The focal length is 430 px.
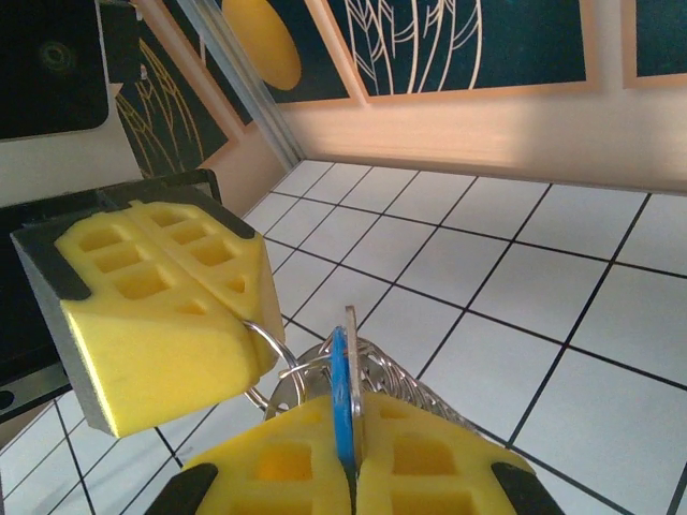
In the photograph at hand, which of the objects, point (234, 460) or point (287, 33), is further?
point (287, 33)

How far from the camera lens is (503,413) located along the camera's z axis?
1.133 feet

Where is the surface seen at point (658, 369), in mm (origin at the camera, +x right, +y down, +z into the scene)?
(238, 81, 317)

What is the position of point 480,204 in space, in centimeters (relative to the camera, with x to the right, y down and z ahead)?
(17.2, -7.2, 53.2)

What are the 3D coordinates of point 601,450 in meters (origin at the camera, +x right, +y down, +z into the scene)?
(0.184, 0.134, 0.298)

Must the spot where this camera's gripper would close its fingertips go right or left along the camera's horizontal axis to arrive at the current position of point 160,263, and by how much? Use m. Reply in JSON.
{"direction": "left", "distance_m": 0.046}

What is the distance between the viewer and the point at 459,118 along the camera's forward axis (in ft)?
1.813

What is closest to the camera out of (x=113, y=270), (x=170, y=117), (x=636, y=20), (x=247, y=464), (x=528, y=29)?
(x=247, y=464)

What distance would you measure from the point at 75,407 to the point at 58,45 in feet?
2.160

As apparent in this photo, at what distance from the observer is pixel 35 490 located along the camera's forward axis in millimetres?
534

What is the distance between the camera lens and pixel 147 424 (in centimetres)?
9.3

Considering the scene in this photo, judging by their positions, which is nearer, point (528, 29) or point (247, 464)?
point (247, 464)

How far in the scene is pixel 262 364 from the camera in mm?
92

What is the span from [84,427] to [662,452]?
653 mm

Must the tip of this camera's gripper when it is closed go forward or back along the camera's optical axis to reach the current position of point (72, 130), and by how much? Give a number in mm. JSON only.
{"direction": "forward", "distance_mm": 35}

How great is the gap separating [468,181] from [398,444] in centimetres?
54.5

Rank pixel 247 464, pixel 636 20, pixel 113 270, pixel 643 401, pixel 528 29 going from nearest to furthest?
pixel 247 464 → pixel 113 270 → pixel 643 401 → pixel 636 20 → pixel 528 29

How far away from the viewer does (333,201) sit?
695mm

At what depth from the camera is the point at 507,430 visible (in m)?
0.335

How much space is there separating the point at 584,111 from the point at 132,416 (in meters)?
0.495

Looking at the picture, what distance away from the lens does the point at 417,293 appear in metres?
0.478

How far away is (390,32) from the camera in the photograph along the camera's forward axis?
0.525 meters

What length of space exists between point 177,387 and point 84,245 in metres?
0.046

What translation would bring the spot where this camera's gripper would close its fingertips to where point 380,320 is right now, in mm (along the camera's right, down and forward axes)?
(40, 31, 382)

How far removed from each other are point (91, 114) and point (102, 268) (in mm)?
61

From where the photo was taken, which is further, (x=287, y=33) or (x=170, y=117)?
(x=170, y=117)

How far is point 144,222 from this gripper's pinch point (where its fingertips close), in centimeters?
7.6
